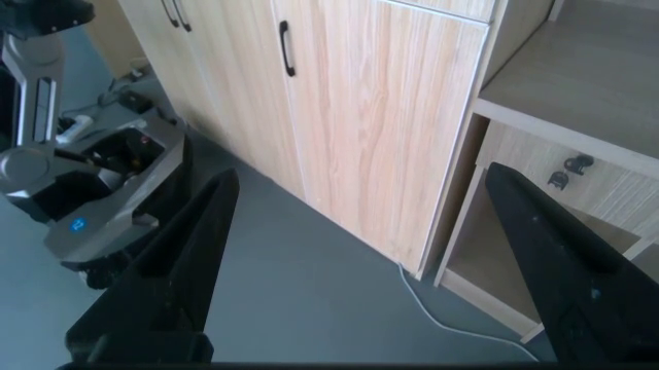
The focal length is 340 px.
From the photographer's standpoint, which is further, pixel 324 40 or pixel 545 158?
pixel 324 40

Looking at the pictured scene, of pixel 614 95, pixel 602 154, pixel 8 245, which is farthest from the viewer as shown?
pixel 8 245

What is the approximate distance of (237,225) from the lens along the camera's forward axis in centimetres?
116.0

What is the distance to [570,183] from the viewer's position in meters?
0.52

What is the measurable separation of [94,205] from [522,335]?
4.181ft

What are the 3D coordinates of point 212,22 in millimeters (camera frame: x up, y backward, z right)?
(418, -815, -292)

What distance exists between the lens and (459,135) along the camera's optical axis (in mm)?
584

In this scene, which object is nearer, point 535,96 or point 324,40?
point 535,96

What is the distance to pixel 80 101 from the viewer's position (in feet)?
5.14

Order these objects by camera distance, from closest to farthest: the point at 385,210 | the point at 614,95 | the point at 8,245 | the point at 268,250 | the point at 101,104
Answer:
the point at 614,95 → the point at 385,210 → the point at 268,250 → the point at 8,245 → the point at 101,104

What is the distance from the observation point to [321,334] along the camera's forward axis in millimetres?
931

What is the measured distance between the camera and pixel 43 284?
1.09 metres

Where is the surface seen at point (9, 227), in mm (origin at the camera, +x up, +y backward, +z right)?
(-129, -1246, -1205)

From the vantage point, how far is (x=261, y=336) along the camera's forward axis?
937 millimetres

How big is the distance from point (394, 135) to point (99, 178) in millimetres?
913

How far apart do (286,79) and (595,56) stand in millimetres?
585

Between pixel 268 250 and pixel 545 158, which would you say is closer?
pixel 545 158

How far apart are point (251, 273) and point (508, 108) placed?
33.19 inches

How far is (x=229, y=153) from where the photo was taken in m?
1.34

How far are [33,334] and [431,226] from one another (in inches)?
46.89

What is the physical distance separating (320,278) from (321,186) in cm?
28.4

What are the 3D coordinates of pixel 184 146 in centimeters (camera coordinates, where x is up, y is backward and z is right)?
(15.0, -108.2, -47.5)

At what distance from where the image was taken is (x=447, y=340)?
0.91m
